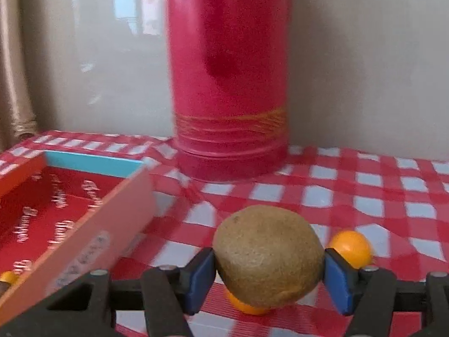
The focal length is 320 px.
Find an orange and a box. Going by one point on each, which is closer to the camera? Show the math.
Orange: pixel (353, 246), depth ≈ 23.1 cm
Box: pixel (55, 217), depth ≈ 29.7 cm
Comparison: 23.1 < 29.7
Closer: orange
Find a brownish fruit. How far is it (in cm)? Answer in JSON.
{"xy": [269, 252], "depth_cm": 12.3}
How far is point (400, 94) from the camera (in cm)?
42.4
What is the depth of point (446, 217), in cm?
29.6
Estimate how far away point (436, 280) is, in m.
0.083
